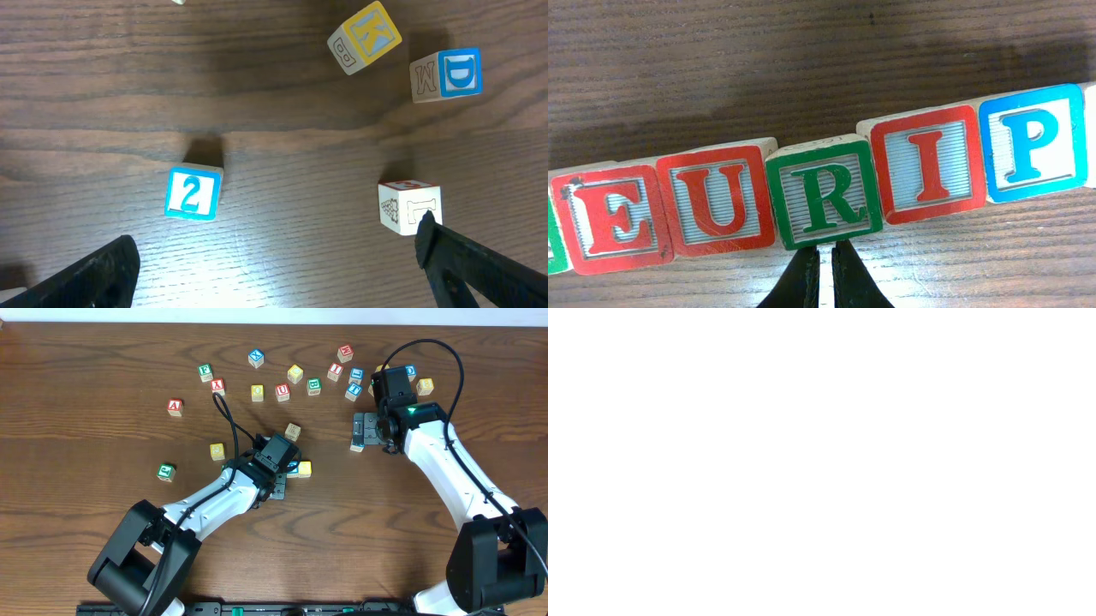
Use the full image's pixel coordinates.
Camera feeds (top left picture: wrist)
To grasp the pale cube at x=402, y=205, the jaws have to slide right.
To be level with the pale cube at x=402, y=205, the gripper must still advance 78 mm.
